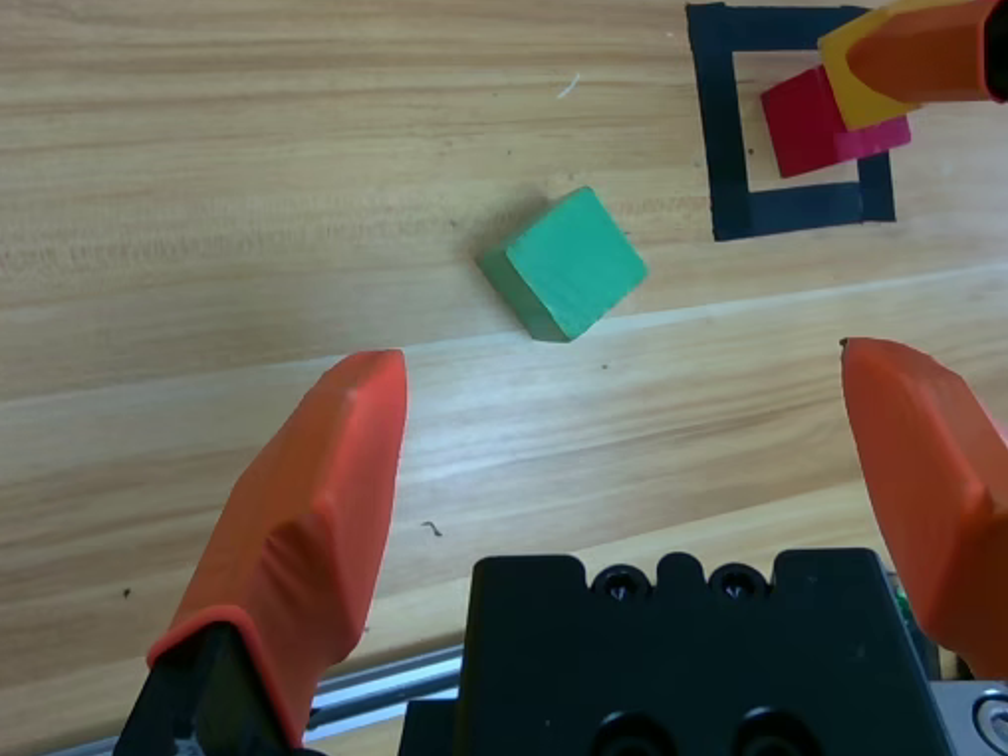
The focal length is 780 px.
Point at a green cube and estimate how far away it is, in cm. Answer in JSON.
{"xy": [564, 262], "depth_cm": 27.3}
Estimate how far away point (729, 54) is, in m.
0.344
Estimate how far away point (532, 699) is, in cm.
6.9
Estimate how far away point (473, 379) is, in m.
0.303
